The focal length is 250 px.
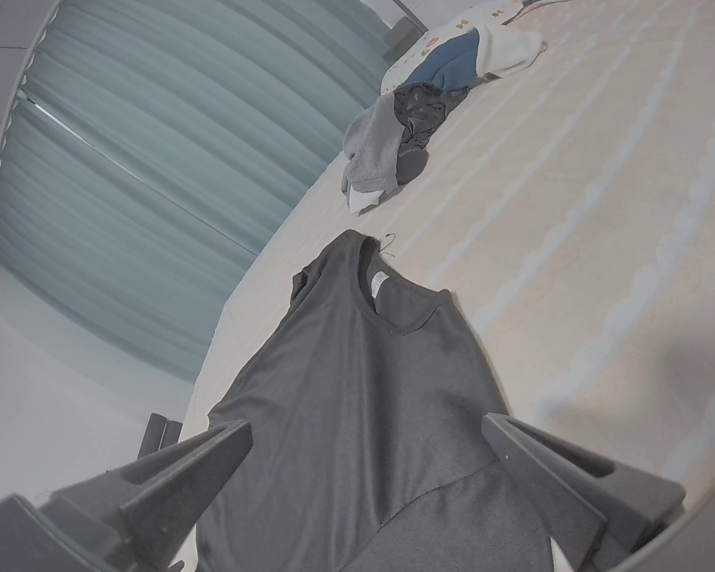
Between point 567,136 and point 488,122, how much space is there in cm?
15.4

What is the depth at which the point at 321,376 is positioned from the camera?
0.293 meters

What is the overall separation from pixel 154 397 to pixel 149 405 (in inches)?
3.97

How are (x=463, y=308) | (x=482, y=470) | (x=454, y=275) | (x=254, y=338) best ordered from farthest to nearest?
(x=254, y=338), (x=454, y=275), (x=463, y=308), (x=482, y=470)

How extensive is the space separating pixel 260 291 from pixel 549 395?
33.15 inches

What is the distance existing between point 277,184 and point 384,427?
161.8 cm

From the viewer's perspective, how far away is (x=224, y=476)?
6.6cm

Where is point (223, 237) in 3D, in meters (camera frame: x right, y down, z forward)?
(-0.927, -0.342, 1.621)

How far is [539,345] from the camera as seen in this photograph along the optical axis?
13.7 cm

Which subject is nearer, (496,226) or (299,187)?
(496,226)

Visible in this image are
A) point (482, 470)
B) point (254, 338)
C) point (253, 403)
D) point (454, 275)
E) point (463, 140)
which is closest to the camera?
point (482, 470)

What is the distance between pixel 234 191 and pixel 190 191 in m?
0.299

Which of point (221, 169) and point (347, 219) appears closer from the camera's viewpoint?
point (347, 219)

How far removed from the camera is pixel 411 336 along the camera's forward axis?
0.737ft

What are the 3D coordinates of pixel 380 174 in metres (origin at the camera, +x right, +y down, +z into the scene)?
(0.036, -0.179, 0.389)

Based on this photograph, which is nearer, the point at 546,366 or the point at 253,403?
the point at 546,366

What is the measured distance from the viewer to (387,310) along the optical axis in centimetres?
26.6

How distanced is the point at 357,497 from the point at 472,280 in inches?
8.02

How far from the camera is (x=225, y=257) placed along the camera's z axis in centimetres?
169.9

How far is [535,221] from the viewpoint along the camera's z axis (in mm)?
183

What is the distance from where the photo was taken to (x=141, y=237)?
147.8 centimetres

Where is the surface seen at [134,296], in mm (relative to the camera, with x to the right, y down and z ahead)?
(-1853, 69, 1680)

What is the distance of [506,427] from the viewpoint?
7.4 cm
